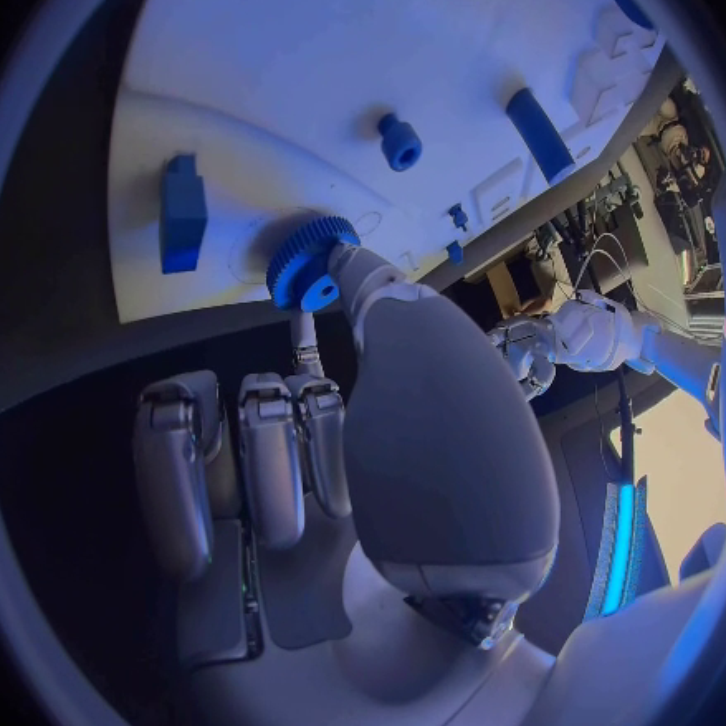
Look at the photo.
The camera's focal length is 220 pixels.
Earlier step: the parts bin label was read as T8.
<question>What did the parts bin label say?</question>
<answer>The parts bin label said T8.</answer>
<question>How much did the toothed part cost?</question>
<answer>I can't tell its price from the photo.</answer>
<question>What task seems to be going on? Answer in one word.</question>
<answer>Assembly</answer>
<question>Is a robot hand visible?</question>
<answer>Yes, it is.</answer>
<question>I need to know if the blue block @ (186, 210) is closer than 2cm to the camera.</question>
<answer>No</answer>
